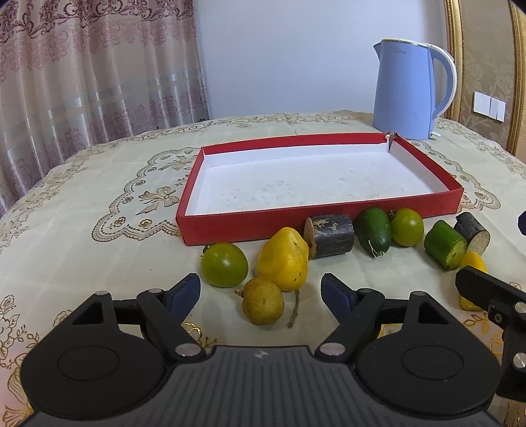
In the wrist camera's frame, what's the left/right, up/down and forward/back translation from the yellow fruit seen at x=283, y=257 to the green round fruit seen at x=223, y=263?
Left 42 millimeters, down 6 millimeters, forward 9 millimeters.
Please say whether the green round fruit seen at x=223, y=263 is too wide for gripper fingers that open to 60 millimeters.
No.
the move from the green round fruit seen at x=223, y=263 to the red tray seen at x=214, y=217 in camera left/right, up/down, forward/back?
Left 13 millimeters, up 33 millimeters, forward 33 millimeters.
